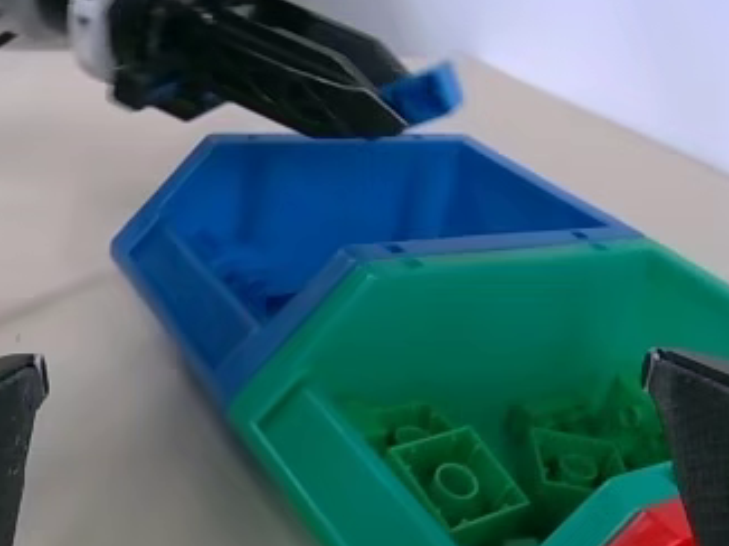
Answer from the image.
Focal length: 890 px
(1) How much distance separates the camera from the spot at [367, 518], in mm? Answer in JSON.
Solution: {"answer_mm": 236}
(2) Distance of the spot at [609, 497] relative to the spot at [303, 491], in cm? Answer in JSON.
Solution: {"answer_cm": 8.7}
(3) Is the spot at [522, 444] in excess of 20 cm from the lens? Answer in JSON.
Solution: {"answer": true}
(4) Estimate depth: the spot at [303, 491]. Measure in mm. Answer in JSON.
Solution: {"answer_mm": 248}
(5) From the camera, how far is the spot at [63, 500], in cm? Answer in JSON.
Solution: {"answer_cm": 26.6}
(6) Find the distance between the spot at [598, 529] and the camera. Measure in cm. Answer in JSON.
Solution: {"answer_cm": 19.9}
